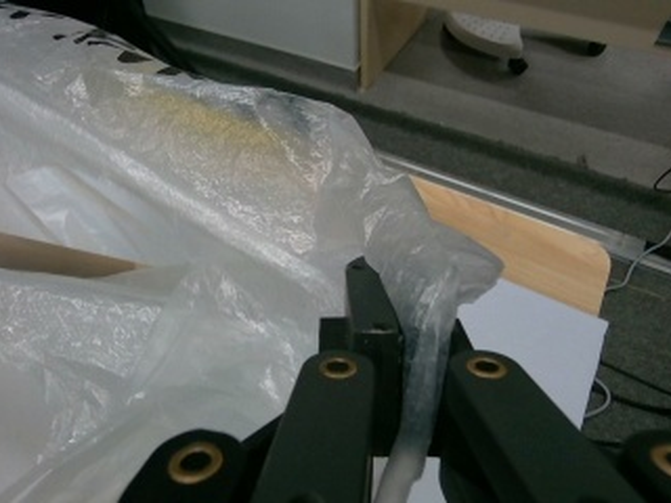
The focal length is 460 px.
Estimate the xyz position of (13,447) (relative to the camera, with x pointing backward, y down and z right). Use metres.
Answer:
(-0.312, 0.135, -0.221)

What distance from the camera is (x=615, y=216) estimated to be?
1.20 m

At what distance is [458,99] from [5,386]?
58.85 inches

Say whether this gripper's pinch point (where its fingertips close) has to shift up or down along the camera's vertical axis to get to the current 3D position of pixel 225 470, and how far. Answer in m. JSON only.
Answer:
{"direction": "down", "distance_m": 0.020}

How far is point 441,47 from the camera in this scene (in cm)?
173.5

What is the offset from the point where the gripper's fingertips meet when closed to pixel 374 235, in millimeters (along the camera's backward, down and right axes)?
(-28, -11, 2)

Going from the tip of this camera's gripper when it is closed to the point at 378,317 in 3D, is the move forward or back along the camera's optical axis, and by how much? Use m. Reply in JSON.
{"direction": "back", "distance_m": 0.028}

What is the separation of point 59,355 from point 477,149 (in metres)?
1.32

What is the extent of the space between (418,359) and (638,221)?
1359mm

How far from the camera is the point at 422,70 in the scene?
1645mm

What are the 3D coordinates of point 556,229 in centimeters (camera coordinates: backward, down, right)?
(-43.5, -2.1, 21.3)

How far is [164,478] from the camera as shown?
5.3cm

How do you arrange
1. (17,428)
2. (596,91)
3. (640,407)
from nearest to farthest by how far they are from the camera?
1. (17,428)
2. (640,407)
3. (596,91)

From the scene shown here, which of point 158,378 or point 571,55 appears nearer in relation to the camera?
point 158,378

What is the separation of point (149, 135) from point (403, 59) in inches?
66.17

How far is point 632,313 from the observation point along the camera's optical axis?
1067 millimetres

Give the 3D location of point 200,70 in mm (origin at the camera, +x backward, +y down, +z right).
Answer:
(-1723, -687, -511)

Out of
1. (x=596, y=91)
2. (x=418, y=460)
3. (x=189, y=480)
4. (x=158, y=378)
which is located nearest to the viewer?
(x=189, y=480)

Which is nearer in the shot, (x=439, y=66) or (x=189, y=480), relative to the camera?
(x=189, y=480)

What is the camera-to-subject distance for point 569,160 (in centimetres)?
133.0

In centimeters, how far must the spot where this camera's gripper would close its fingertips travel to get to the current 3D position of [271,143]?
9.0

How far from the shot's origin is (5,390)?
338 millimetres

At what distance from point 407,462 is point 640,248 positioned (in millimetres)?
1291

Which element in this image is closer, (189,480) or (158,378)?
(189,480)

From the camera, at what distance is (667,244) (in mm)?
1127

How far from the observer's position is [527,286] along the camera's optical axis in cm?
39.6
